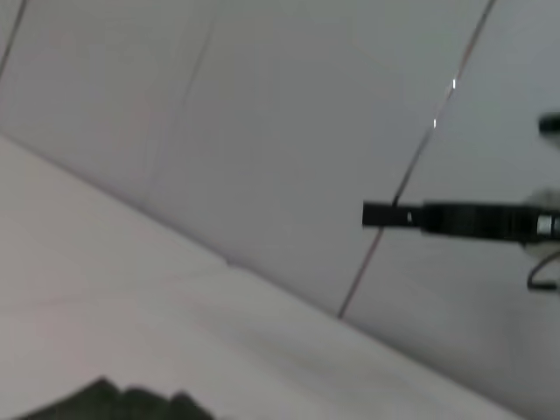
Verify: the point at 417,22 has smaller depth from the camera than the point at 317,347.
No.
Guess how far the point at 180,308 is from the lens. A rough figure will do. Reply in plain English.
From where the picture was taken, the point at 180,308 is about 57 centimetres away.
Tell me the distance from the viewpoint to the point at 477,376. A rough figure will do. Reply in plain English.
The distance between the lens and the point at 477,376 is 67 centimetres.
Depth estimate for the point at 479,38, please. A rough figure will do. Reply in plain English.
From where the picture was taken, the point at 479,38 is about 68 centimetres away.
